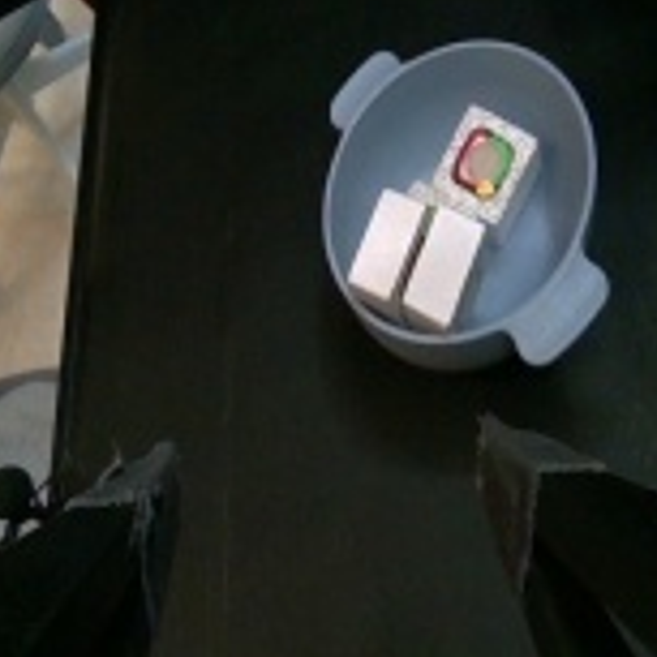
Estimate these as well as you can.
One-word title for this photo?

Container

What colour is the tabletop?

Black

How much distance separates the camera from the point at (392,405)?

35.5 cm.

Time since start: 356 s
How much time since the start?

356 s

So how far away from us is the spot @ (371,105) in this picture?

37.4 cm.

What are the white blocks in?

The white blocks are in a blue-grey bowl with two handles.

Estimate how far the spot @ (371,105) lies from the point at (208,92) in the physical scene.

16.1 cm.

